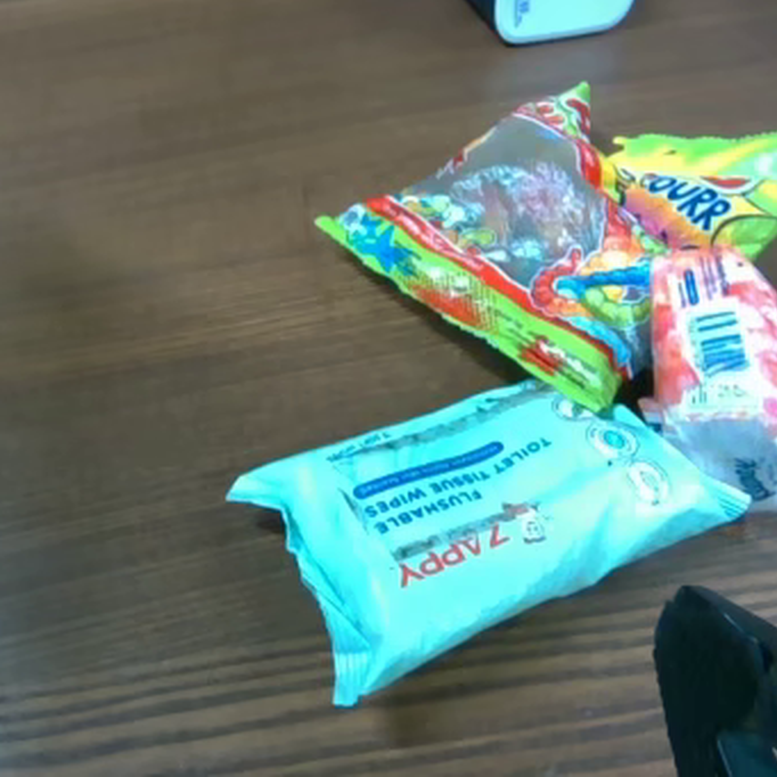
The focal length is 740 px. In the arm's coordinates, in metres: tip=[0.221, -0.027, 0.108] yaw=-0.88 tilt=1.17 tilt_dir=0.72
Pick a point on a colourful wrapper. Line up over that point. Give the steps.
Colourful wrapper: at (728, 409)
Spot straight below the gripper: below the image
Offset right in the image ≈ 0.125 m
Offset up in the image ≈ 0.094 m
Image right, in the arm's axes = (cos(yaw), sin(yaw)) = (cos(-0.88), sin(-0.88)) = (0.637, -0.771)
Image up, in the arm's axes = (-sin(yaw), cos(yaw)) = (0.771, 0.637)
Move = offset right × image right + offset up × image up = 0.125 × (0.637, -0.771) + 0.094 × (0.771, 0.637) = (0.152, -0.036) m
Target = tip + move = (0.221, -0.027) + (0.152, -0.036) = (0.373, -0.063) m
Length of the move = √(0.152² + (-0.036)²) = 0.156 m
Lined up before the move (within 0.02 m)? 0.156 ≥ 0.02, so no
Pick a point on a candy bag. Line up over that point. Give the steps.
Candy bag: at (718, 192)
Spot straight below the gripper: below the image
Offset right in the image ≈ 0.165 m
Offset up in the image ≈ 0.204 m
Image right, in the arm's axes = (cos(yaw), sin(yaw)) = (cos(-0.88), sin(-0.88)) = (0.637, -0.771)
Image up, in the arm's axes = (-sin(yaw), cos(yaw)) = (0.771, 0.637)
Move = offset right × image right + offset up × image up = 0.165 × (0.637, -0.771) + 0.204 × (0.771, 0.637) = (0.262, 0.003) m
Target = tip + move = (0.221, -0.027) + (0.262, 0.003) = (0.483, -0.024) m
Length of the move = √(0.262² + 0.003²) = 0.262 m
Lined up before the move (within 0.02 m)? 0.262 ≥ 0.02, so no
